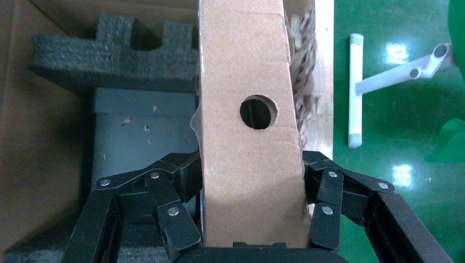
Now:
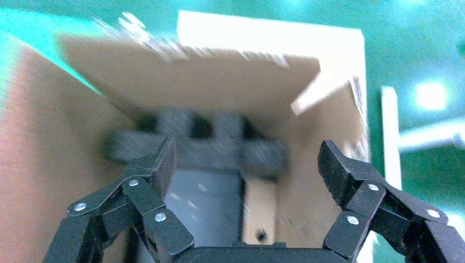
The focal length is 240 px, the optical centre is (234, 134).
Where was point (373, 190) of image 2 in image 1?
on the gripper
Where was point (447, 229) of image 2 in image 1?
on the gripper
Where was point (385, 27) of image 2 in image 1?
out of view
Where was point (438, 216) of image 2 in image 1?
on the gripper
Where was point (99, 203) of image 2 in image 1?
on the gripper
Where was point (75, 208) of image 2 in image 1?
on the gripper
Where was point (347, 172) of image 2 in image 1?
on the gripper
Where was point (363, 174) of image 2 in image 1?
on the gripper
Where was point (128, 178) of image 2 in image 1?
on the gripper
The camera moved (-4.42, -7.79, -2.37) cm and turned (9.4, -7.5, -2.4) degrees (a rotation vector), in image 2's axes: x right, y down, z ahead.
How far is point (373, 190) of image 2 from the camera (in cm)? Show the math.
In image 1: it moves with the camera, so can't triangulate
Depth by eye ≈ 10.1 cm
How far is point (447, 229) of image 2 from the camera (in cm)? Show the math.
In image 1: it moves with the camera, so can't triangulate
Depth by eye ≈ 8.2 cm
